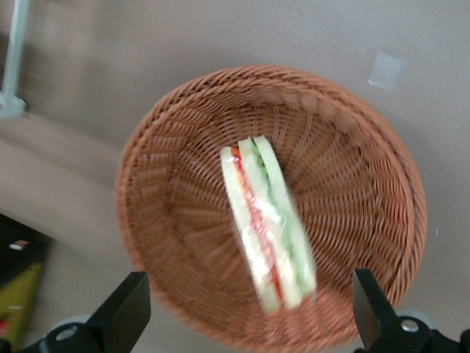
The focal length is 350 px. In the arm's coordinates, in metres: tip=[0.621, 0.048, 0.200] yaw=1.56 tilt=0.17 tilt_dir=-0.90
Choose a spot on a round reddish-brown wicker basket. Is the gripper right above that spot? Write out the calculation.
Round reddish-brown wicker basket: pixel (350, 170)
Spot straight below the gripper: (286, 149)
Offset right in the image ≈ 0.063 m
Offset up in the image ≈ -0.018 m
Image right, in the arm's axes = (cos(yaw), sin(yaw)) = (cos(1.56), sin(1.56)) = (0.011, 1.000)
Image up, in the arm's axes = (-sin(yaw), cos(yaw)) = (-1.000, 0.011)
Move = offset right × image right + offset up × image up = 0.063 × (0.011, 1.000) + (-0.018) × (-1.000, 0.011) = (0.019, 0.063) m
Goal = tip + move = (0.621, 0.048) + (0.019, 0.063) = (0.640, 0.111) m
Distance to move = √(0.019² + 0.063²) = 0.066 m
Lined up (within 0.02 m)? 0.066 ≥ 0.02, so no
